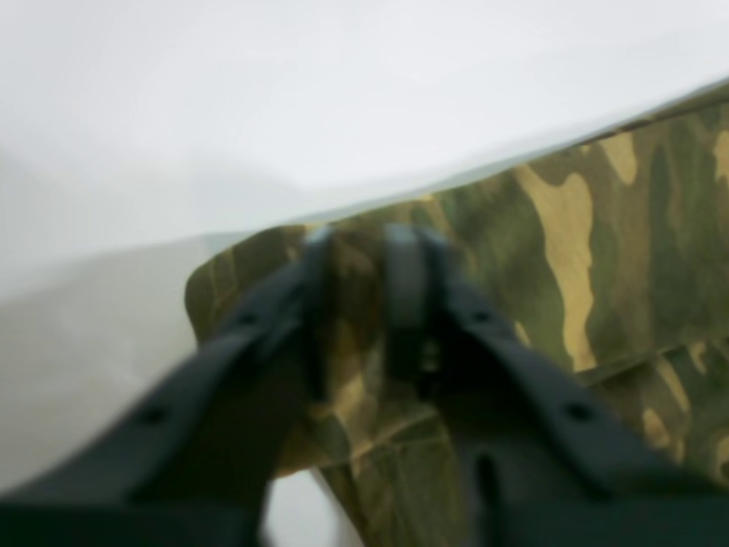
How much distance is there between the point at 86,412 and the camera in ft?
0.524

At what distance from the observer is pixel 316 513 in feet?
0.530

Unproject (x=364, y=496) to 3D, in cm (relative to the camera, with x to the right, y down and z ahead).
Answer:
(0.0, 8.0, 14.8)

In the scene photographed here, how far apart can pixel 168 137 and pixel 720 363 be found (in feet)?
0.702

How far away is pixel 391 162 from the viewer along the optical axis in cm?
14.8

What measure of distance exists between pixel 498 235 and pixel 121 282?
5.36 inches

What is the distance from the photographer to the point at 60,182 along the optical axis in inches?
5.92

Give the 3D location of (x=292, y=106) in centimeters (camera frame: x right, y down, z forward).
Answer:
(-2.5, -5.8, 14.5)

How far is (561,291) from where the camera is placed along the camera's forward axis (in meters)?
0.139

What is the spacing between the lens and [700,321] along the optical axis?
0.141m

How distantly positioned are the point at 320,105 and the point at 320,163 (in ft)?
0.065

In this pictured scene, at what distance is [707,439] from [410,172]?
0.145m

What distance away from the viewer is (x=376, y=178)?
149mm

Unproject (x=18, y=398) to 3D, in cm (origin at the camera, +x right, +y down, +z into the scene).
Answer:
(-13.5, 4.9, 16.1)

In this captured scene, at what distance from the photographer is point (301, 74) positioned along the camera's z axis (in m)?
0.143

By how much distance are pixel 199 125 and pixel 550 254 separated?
5.09 inches

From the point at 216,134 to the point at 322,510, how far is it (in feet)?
0.482

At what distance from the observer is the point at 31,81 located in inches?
5.78
